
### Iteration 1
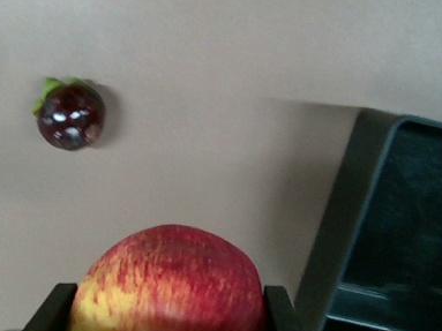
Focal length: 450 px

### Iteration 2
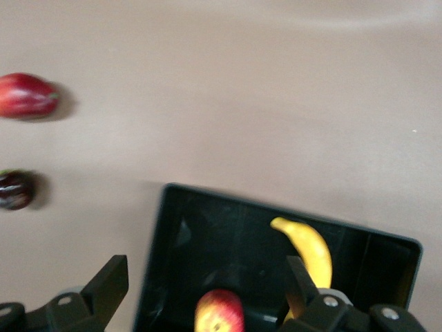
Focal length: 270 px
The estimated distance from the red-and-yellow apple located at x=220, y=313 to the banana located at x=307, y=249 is 14.9 cm.
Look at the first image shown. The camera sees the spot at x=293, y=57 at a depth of 40.7 cm.
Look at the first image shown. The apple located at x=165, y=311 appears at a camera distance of 12.5 cm.
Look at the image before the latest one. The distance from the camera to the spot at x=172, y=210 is 44.8 cm.
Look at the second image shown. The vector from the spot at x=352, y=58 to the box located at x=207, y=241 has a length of 36.4 cm.
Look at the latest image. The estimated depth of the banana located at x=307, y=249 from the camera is 37.5 cm.
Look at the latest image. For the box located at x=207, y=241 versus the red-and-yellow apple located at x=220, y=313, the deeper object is the box.
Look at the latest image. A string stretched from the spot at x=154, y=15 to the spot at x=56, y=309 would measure 44.0 cm.
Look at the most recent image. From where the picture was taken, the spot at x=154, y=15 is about 42.1 cm away.
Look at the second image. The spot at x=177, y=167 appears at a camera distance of 42.4 cm.
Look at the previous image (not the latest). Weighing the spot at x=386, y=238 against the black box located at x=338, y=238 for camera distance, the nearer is the black box located at x=338, y=238.
